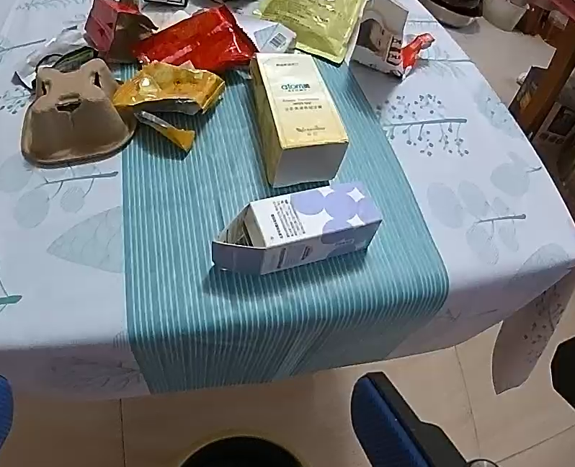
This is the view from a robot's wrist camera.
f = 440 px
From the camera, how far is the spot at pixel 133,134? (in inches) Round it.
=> 14 in
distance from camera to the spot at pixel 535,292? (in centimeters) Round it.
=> 38 cm
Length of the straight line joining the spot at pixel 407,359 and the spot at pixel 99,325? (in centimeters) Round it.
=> 85 cm
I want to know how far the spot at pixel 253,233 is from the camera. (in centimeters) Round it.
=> 28 cm
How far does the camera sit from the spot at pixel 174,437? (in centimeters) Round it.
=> 80 cm
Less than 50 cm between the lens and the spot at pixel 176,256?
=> yes
